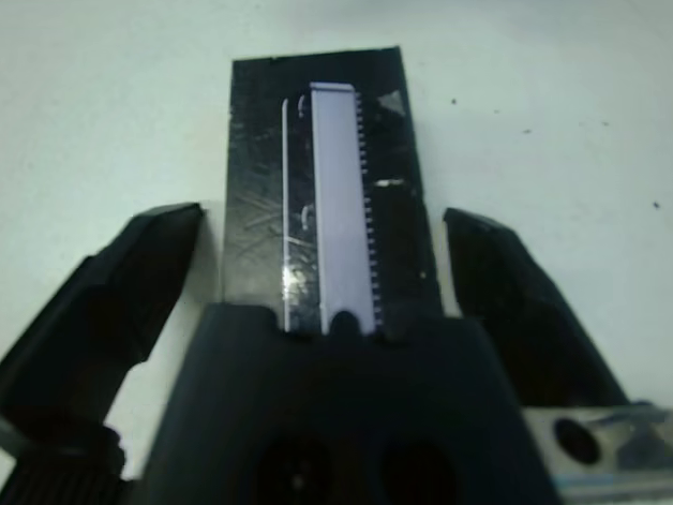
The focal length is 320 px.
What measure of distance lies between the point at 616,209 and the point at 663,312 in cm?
3.9

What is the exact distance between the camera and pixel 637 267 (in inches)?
4.59

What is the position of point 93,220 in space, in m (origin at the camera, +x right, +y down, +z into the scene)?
(-0.084, -0.011, 0.105)

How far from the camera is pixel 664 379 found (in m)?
0.106

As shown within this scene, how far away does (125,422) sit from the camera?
0.298ft

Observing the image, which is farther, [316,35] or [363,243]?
[316,35]

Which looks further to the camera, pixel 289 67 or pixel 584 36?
pixel 584 36

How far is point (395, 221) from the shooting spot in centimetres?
9.1

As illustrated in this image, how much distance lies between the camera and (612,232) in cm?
12.0

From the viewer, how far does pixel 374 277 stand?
0.084 m

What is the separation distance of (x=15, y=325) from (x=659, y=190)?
23.5 cm

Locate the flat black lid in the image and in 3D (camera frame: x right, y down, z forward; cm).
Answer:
(324, 197), at (-0.4, -1.6, 9.1)

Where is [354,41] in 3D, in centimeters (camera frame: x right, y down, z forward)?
(0.7, -9.0, 13.4)

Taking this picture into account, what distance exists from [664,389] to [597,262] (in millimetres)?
46

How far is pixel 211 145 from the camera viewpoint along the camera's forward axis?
0.382 ft

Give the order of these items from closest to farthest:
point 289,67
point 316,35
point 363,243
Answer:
point 363,243 → point 289,67 → point 316,35

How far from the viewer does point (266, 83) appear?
0.350ft

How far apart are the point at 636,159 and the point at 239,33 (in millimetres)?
169
